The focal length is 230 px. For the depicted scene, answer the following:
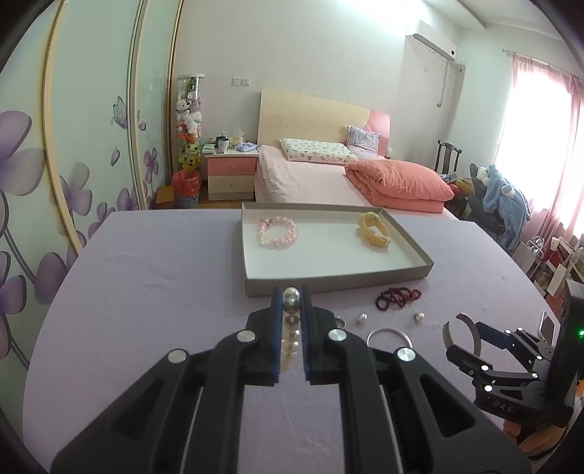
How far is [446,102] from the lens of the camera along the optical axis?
2.198 m

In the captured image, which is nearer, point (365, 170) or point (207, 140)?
point (365, 170)

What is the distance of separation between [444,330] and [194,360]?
230 millimetres

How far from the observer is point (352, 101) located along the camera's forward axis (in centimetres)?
205.4

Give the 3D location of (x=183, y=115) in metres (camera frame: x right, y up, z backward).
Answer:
(-0.941, 1.074, -1.586)

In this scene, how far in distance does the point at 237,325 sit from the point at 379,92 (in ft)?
8.972

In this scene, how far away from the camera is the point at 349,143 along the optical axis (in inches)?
85.34

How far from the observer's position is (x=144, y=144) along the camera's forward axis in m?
1.238

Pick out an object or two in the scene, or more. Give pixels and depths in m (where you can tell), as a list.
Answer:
- white pearl bracelet (291,314)
- pink bead bracelet (278,232)
- yellow watch (373,230)
- tray (339,283): 0.309 m

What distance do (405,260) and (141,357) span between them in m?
0.460

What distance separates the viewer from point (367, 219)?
0.461 meters

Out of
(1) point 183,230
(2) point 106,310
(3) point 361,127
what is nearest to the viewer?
(2) point 106,310

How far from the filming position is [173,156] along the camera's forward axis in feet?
6.248

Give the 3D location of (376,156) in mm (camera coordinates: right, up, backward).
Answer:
(915, 872, -2180)

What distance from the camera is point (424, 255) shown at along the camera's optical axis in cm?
37.3

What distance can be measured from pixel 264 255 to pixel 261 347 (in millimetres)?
294

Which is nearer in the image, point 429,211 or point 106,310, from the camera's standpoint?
point 106,310

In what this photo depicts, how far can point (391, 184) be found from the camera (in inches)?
48.88
